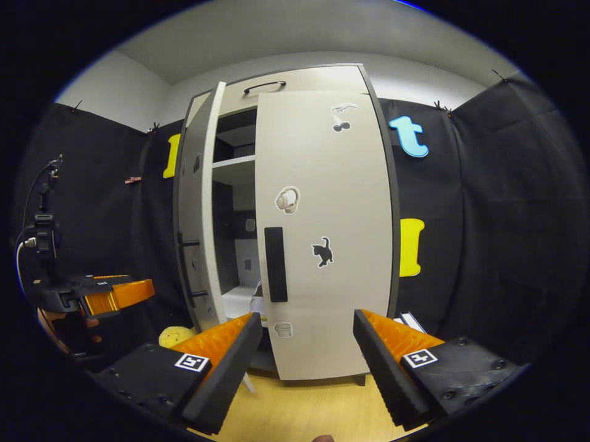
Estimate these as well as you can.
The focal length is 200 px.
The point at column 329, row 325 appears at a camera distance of 348 millimeters.
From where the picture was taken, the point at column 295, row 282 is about 353 millimeters away.
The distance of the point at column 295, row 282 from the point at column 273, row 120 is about 367 millimeters.
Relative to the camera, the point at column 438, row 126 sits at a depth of 769 millimeters.
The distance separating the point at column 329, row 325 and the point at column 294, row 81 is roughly 651 millimeters.
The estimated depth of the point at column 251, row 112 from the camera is 431 millimeters.
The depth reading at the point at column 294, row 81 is 383 millimeters.
